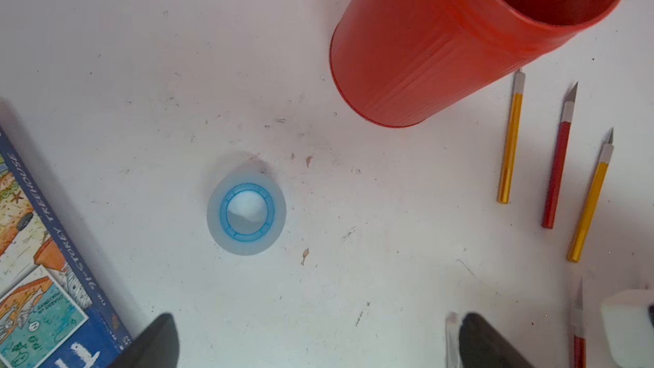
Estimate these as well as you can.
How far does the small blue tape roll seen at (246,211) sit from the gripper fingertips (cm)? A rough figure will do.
15 cm

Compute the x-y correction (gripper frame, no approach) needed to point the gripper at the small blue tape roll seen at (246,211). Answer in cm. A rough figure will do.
left 5 cm and down 6 cm

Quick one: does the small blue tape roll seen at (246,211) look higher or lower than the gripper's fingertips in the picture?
higher

